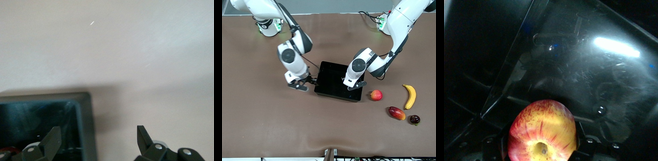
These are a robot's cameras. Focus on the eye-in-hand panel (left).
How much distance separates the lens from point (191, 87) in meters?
0.261

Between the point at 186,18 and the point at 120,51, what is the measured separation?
0.142 meters

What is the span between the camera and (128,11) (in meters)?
0.264

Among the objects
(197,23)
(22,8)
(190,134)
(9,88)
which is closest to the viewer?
(197,23)

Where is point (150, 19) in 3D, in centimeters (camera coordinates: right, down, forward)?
(8.6, -12.5, 25.9)

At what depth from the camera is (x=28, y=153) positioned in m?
0.098

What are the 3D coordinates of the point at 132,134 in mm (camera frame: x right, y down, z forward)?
(57, 120, 291)

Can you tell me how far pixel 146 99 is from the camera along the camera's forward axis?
278mm

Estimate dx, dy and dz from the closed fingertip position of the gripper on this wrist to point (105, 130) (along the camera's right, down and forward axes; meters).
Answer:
(0.005, 0.055, 0.137)

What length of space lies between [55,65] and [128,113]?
199 millimetres

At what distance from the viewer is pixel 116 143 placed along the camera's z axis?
30.0 centimetres

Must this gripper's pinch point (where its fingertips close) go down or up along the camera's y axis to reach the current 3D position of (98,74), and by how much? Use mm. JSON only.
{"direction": "up", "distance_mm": 73}

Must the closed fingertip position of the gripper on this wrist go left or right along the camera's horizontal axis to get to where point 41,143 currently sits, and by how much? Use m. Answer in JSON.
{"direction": "left", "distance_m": 0.048}

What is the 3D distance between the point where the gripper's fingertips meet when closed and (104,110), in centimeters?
13.2

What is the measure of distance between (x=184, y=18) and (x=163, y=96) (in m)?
0.159

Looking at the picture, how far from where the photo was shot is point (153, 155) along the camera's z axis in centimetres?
9.2

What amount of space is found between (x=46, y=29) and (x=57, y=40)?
0.112 feet

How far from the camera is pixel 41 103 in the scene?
0.298 m

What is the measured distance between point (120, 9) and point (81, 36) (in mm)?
101

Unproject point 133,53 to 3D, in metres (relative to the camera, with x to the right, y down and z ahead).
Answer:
(0.053, -0.057, 0.272)

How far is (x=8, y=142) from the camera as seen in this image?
324 mm

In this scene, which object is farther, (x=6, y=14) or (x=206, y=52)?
(x=6, y=14)

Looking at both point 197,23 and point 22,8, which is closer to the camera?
point 197,23

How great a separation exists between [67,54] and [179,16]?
24.6cm

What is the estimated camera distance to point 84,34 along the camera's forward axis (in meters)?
0.284

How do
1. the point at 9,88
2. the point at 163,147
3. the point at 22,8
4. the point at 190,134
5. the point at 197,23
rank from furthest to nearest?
the point at 9,88 > the point at 22,8 > the point at 190,134 > the point at 197,23 > the point at 163,147

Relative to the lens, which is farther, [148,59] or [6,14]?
[6,14]
